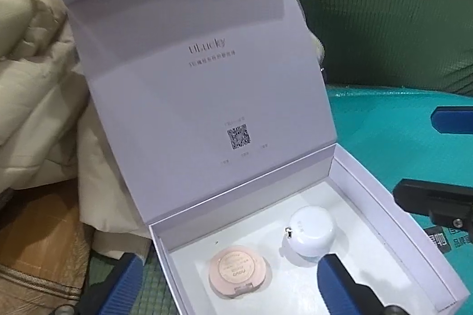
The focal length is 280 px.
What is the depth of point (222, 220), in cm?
28.6
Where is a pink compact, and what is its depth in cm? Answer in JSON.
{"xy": [238, 270], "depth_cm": 25.2}
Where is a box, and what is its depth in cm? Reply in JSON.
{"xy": [195, 46], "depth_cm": 22.2}
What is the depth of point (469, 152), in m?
0.329
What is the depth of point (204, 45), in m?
0.224
